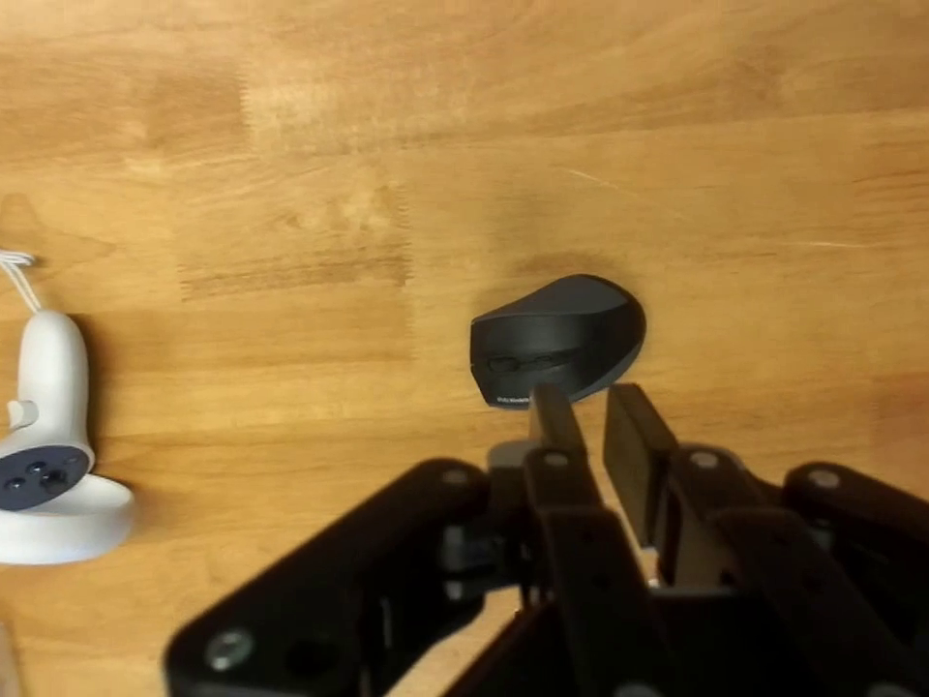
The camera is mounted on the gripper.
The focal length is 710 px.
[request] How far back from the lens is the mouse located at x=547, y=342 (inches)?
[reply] Roughly 15.4 in from the viewpoint.
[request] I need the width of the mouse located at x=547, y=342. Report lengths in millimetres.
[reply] Something like 67 mm.
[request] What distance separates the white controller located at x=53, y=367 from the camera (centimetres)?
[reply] The depth is 40.2 cm.
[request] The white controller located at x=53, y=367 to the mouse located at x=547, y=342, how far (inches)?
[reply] That's roughly 11.0 in.
